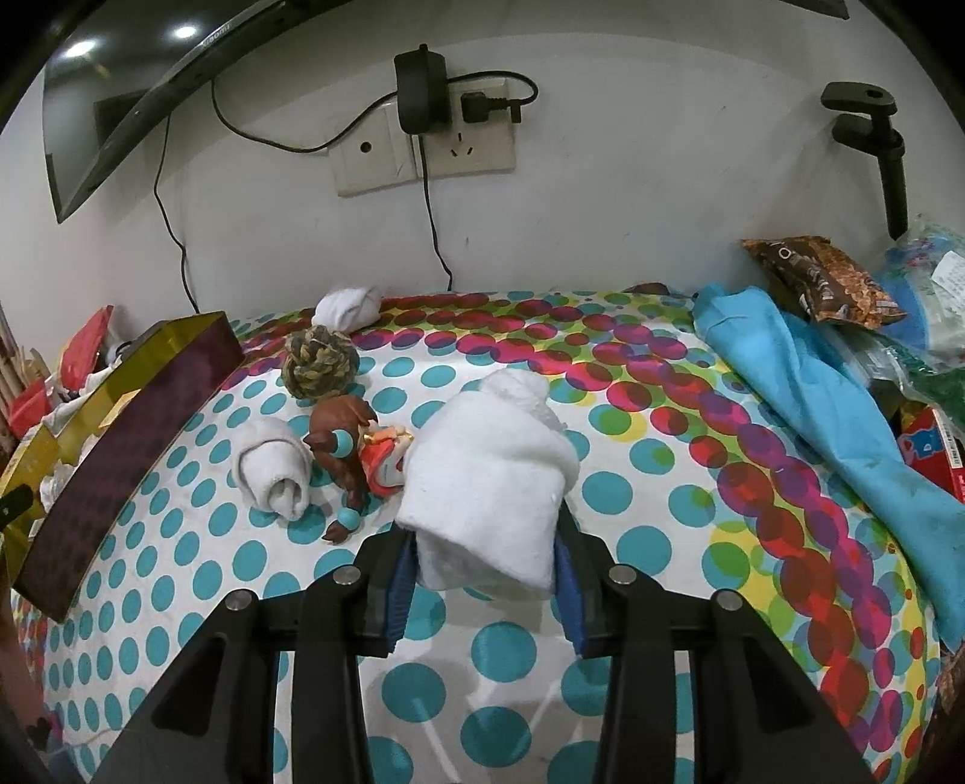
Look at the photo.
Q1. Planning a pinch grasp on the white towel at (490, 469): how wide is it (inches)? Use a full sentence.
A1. The estimated width of the white towel at (490, 469) is 1.9 inches.

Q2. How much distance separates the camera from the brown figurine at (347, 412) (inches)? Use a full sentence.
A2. The brown figurine at (347, 412) has a depth from the camera of 6.8 inches.

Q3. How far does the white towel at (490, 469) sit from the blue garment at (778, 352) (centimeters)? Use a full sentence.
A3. The 3D distance between the blue garment at (778, 352) and the white towel at (490, 469) comes to 21.4 centimeters.

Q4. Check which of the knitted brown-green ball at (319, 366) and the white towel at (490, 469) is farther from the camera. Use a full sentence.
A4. Ranking the knitted brown-green ball at (319, 366) and the white towel at (490, 469) by depth, the farther comes out as the knitted brown-green ball.

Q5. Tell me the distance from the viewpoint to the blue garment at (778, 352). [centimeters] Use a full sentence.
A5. The blue garment at (778, 352) has a depth from the camera of 18.3 centimeters.

